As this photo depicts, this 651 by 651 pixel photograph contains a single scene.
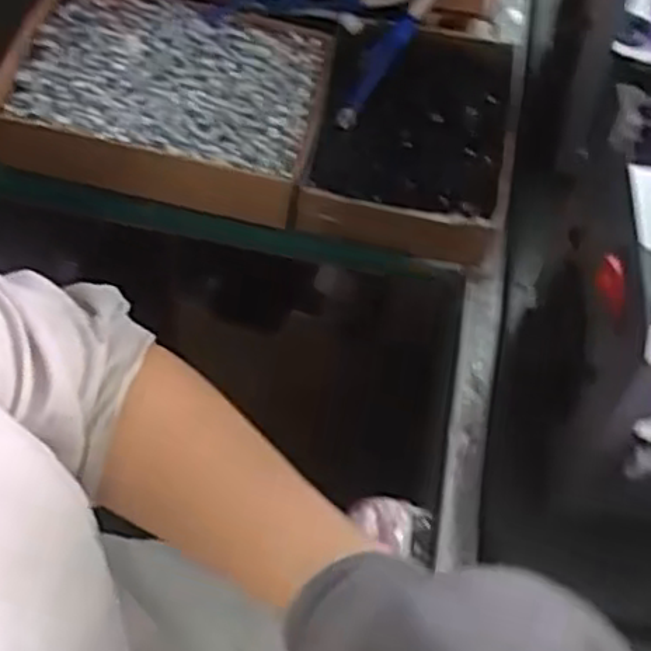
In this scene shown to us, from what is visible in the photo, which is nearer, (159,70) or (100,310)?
(100,310)

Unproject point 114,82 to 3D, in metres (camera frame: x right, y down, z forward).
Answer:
(-0.145, -0.167, 0.622)

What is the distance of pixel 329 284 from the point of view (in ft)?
3.497

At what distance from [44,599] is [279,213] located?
0.323m

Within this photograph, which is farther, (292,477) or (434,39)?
(434,39)

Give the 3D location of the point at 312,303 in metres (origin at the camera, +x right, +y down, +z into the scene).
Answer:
(-0.016, -0.026, 1.087)

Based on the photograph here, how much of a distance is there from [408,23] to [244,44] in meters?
0.117

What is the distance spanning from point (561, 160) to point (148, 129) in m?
0.286

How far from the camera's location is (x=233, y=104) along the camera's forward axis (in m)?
0.627

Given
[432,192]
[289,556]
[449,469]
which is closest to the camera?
[289,556]

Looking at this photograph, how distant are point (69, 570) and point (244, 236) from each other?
12.40 inches

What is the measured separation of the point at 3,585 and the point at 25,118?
1.192ft

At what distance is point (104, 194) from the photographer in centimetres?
62.5

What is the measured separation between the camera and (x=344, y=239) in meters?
0.613

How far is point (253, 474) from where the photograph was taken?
421 millimetres

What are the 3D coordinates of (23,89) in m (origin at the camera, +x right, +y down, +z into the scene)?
(-0.206, -0.161, 0.617)

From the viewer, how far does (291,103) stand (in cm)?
62.8

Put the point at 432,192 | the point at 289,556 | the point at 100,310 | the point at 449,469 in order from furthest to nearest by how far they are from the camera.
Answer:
the point at 432,192 > the point at 449,469 > the point at 100,310 > the point at 289,556

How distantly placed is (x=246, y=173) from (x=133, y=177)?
79 mm

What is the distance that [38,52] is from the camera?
63.1 cm

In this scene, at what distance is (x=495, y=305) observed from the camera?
609 mm

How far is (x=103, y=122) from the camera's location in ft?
1.972

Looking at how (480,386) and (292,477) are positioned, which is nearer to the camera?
(292,477)
